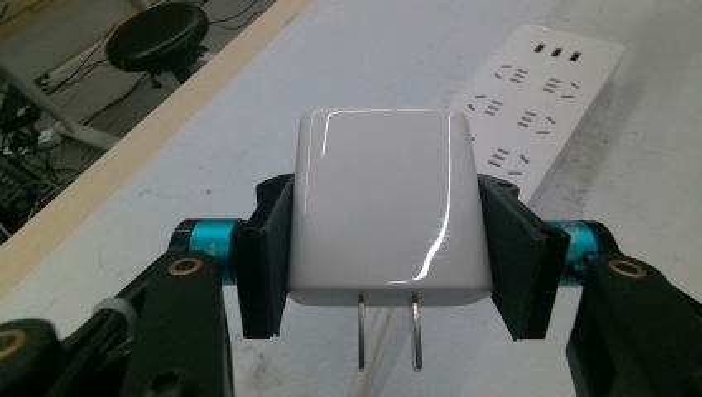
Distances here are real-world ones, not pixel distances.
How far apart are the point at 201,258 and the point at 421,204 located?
0.179ft

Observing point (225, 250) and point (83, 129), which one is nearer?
point (225, 250)

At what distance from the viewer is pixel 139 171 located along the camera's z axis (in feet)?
1.128

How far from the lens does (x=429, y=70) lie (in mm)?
353

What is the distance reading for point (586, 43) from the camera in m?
0.291

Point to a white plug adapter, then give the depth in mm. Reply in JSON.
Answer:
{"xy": [384, 212], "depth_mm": 94}

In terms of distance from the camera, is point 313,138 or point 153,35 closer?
point 313,138

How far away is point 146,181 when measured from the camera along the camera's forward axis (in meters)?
0.334

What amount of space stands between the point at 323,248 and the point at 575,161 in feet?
0.808

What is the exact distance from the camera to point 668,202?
23.2cm

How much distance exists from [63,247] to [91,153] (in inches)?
57.96

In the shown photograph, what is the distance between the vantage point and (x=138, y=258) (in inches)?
11.14

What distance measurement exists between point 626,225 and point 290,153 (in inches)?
10.05

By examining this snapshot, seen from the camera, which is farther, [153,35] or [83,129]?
[83,129]

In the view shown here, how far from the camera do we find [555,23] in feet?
1.181

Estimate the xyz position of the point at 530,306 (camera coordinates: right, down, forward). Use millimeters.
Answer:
(38, 23, 75)

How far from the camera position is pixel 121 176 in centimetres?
36.1

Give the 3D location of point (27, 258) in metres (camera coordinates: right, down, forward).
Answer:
(-0.296, 0.055, 0.326)

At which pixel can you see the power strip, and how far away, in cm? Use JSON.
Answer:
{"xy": [537, 91], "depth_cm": 26.9}
